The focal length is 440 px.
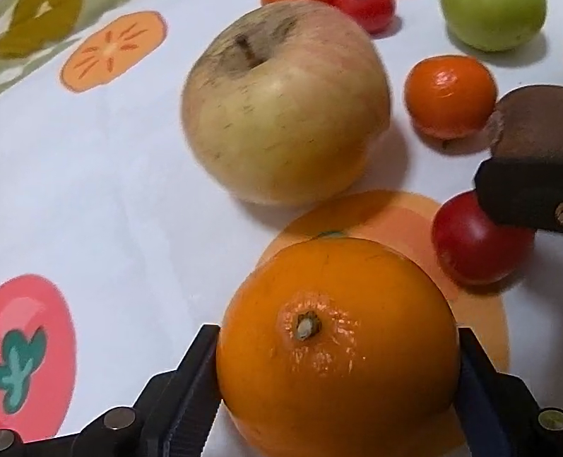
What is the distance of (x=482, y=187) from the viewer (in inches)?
4.32

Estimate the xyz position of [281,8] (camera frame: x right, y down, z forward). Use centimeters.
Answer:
(-0.2, -7.3, 13.1)

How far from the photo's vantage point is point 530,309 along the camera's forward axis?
124mm

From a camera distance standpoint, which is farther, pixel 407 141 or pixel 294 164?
pixel 407 141

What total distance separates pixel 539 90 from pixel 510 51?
0.259 feet

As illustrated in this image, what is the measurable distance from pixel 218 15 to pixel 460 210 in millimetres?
207

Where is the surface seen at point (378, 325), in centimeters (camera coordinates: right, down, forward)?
(1.9, 2.0, 8.5)

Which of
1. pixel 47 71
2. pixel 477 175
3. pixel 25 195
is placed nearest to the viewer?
pixel 477 175

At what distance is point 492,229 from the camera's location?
116 millimetres

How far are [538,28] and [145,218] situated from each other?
0.200 m

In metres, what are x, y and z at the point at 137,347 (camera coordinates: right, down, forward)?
(-0.053, 0.043, 0.149)

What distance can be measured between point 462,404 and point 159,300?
0.363ft

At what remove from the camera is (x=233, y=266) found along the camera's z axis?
15.7 centimetres

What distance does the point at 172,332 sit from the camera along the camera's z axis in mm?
149

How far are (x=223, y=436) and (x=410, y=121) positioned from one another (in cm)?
14.2

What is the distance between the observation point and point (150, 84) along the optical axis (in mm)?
228

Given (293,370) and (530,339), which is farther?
(530,339)

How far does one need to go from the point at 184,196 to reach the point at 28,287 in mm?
87

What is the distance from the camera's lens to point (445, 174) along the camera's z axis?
15.8 cm

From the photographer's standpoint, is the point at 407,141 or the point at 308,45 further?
the point at 407,141

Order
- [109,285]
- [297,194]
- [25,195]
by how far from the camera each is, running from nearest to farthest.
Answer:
[297,194] < [109,285] < [25,195]

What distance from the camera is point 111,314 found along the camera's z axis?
15.9 centimetres

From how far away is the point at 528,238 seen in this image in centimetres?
11.8
